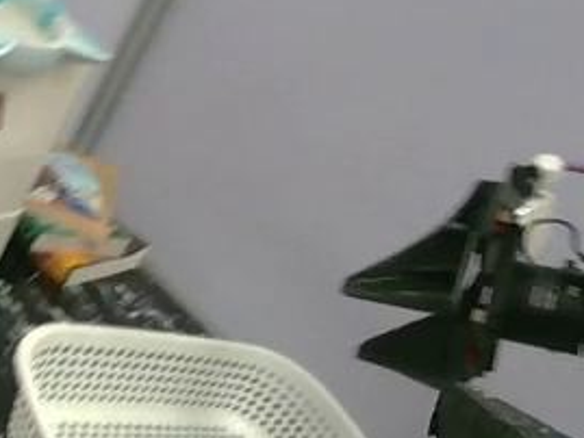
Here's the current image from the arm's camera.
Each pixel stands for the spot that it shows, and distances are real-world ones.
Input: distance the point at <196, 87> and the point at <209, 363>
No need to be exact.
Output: About 454 millimetres
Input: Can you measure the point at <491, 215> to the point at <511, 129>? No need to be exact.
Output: About 393 millimetres
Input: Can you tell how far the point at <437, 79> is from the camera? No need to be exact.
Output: About 990 millimetres
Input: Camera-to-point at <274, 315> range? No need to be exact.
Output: About 1094 millimetres
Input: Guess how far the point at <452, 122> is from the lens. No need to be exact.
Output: About 982 millimetres
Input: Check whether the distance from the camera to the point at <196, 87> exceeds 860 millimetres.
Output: Yes
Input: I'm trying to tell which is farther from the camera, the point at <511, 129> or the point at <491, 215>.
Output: The point at <511, 129>
